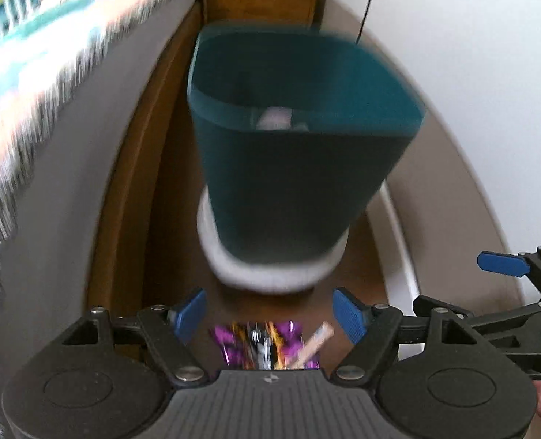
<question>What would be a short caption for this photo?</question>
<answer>Gripper above a crumpled wrapper</answer>
<question>How far into the scene is the spot at (428, 330), counting from the camera? Reply in plain English.</question>
<answer>Estimated at 2.9 in.</answer>
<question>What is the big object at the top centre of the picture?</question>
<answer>It is a dark teal bin with an open top.</answer>
<question>which is nearer, the purple wrapper seen at (262, 345) or the spot at (460, 402)
Reply in plain English.</question>
<answer>I'd say the spot at (460, 402).</answer>
<question>The spot at (123, 333) — depth? Reply in plain English.</question>
<answer>3.2 in.</answer>
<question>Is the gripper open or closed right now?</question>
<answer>The gripper is open, with a gap between its two fingers.</answer>
<question>What's the z-distance of the point seen at (65, 137) from the camera? Reply in plain English.</question>
<answer>The depth is 8.4 in.</answer>
